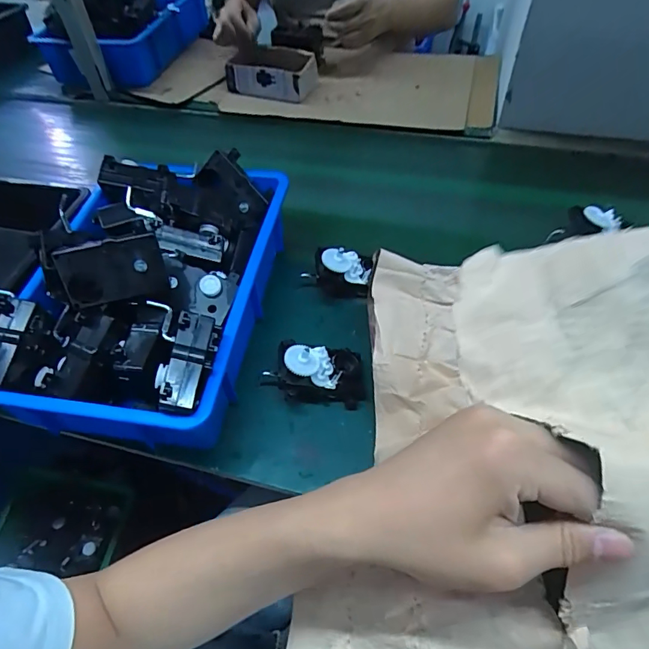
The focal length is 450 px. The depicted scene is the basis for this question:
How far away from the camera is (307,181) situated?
0.853m

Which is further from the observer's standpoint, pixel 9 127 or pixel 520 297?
pixel 9 127

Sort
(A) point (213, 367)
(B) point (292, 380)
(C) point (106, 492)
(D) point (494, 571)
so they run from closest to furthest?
(D) point (494, 571)
(A) point (213, 367)
(B) point (292, 380)
(C) point (106, 492)

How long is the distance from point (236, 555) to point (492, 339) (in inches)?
7.98

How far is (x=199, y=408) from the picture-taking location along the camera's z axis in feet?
1.381

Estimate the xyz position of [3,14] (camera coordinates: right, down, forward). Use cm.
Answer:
(-85.7, -81.3, 127.6)

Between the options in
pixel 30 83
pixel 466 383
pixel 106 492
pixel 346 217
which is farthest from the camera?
pixel 30 83

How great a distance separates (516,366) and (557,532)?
0.307 feet

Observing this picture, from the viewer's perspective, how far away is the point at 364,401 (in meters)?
0.523

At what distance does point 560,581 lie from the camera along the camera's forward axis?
0.750 feet

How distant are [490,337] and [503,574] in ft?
0.423

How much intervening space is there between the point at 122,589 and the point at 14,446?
935 millimetres

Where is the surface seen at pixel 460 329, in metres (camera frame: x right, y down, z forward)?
(0.080, 0.005, 0.272)

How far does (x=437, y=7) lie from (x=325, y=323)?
1.018 m

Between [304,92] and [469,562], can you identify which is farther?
[304,92]

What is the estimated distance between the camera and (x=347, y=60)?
1215 millimetres

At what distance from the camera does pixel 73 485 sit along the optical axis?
0.968 meters

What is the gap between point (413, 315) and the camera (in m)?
0.501

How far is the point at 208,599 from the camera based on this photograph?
0.271m

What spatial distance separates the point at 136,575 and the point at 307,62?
1.095m

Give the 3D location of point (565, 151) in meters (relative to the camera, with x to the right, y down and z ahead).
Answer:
(0.432, -0.303, 0.864)

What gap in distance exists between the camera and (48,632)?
256 mm

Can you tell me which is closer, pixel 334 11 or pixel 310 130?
pixel 310 130
